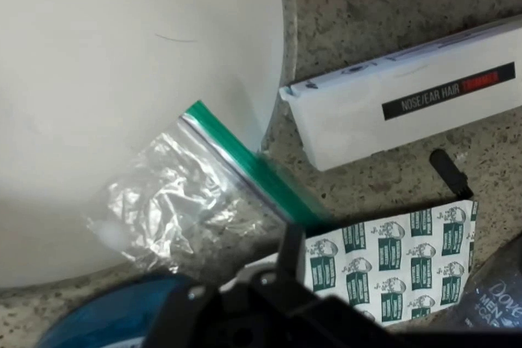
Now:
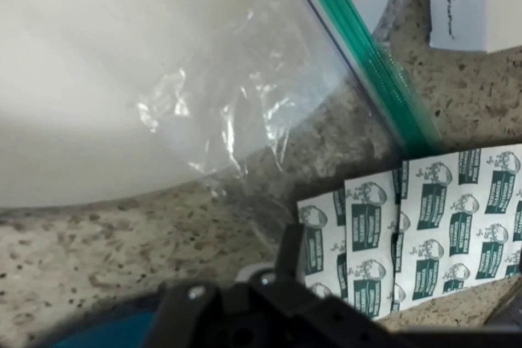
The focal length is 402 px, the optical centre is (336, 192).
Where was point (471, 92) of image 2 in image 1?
[352, 176]
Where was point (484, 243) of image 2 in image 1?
[382, 294]
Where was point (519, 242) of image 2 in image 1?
[420, 289]
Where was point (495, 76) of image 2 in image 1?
[373, 162]
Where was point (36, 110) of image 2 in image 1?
[8, 229]
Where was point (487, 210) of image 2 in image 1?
[381, 268]
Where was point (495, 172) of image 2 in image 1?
[380, 239]
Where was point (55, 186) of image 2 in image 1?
[28, 276]
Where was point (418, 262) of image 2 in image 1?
hidden
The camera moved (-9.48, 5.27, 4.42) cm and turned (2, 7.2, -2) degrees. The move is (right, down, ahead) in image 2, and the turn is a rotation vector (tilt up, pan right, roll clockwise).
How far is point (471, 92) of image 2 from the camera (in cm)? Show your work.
Same point in image 1: (352, 176)
Lens distortion: small
With the camera's turn undone = (352, 176) rotated by (-2, -7.2, 2) degrees = (302, 190)
Disparity in x = 302 − 471 = -169 px
Pixels from centre = 302 − 336 = -34 px
Depth = (focal length × move right − pixels from centre × move ahead) / disparity = (402 × (-9.48) − (-34) × 4.42) / (-169) = (-3810.96 − (-150.28)) / (-169) = -3660.68 / (-169) = 21.7 cm
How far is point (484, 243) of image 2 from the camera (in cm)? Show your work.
Same point in image 1: (382, 294)
Lens distortion: small
With the camera's turn undone = (382, 294) rotated by (-2, -7.2, 2) degrees = (328, 309)
Disparity in x = 328 − 484 = -156 px
Pixels from centre = 328 − 336 = -8 px
Depth = (focal length × move right − pixels from centre × move ahead) / disparity = (402 × (-9.48) − (-8) × 4.42) / (-156) = (-3810.96 − (-35.36)) / (-156) = -3775.6 / (-156) = 24.2 cm
